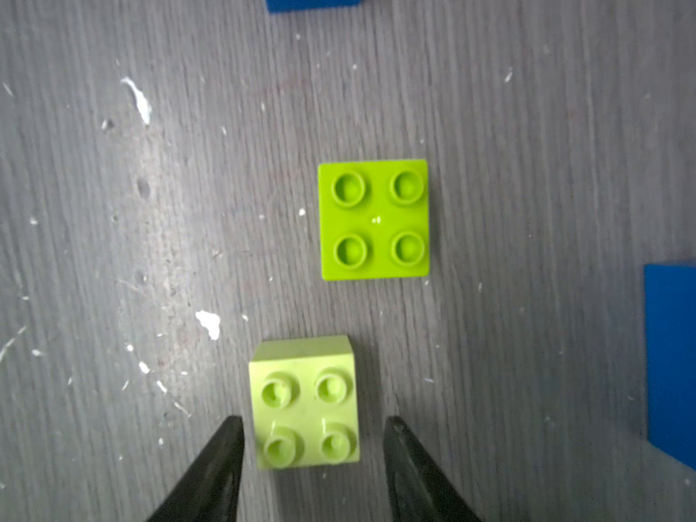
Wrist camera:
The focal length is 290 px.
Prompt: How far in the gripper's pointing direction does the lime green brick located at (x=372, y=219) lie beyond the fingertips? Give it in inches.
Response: 0.7

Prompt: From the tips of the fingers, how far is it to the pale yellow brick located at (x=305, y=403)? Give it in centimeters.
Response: 1.6

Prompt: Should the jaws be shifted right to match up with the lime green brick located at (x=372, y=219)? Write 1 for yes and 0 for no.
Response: 1

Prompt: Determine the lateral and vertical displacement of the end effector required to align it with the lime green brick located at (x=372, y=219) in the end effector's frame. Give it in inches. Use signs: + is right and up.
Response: [0.5, 2.4]

